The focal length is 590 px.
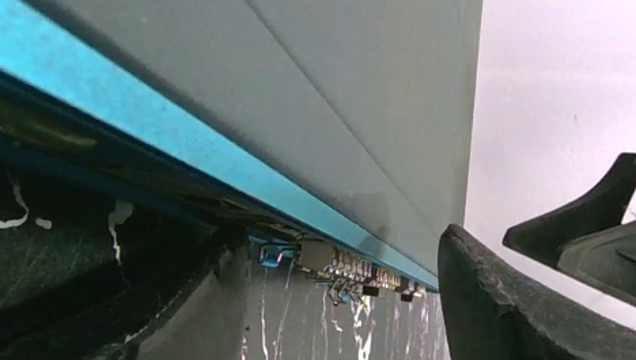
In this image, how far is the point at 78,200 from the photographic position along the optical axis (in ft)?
0.35

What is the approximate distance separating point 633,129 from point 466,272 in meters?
0.76

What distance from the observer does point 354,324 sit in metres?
0.30

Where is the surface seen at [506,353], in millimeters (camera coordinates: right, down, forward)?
(28, 26, 86)

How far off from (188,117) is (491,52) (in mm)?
820

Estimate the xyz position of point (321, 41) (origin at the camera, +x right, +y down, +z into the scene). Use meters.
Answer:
(0.001, -0.022, 0.093)

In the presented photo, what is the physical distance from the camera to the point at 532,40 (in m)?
0.80

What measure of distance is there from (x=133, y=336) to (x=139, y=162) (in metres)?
0.03

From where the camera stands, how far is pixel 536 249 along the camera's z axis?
15.15 inches

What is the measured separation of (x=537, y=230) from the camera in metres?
0.39

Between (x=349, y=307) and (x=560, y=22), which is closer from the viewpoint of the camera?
(x=349, y=307)

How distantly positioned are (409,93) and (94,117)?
0.449 feet

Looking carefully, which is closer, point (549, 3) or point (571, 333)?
point (571, 333)

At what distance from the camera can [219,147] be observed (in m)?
0.06

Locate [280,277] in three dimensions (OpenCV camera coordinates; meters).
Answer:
(-0.013, 0.034, 0.204)

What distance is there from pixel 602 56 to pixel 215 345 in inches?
31.30

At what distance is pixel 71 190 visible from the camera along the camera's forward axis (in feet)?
0.34

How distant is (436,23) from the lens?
0.21m

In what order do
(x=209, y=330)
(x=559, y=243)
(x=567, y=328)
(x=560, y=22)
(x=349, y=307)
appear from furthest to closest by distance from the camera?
(x=560, y=22) > (x=559, y=243) > (x=349, y=307) > (x=209, y=330) > (x=567, y=328)

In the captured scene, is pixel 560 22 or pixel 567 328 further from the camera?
pixel 560 22

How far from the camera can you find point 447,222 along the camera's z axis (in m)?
0.28

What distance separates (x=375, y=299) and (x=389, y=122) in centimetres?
22.6

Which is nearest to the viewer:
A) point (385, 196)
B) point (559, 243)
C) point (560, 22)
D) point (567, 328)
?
point (567, 328)
